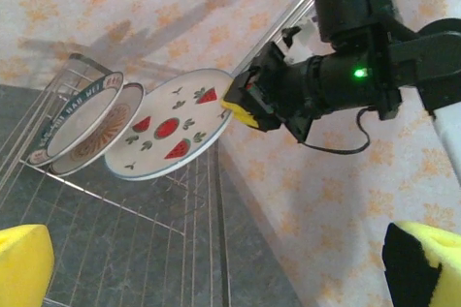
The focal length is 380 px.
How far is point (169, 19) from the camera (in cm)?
71.0
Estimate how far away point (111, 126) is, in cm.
51.3
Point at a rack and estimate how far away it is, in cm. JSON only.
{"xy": [140, 246], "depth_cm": 57.7}
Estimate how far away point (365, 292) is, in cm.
70.3
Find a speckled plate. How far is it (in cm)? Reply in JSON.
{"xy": [83, 112], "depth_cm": 56.5}
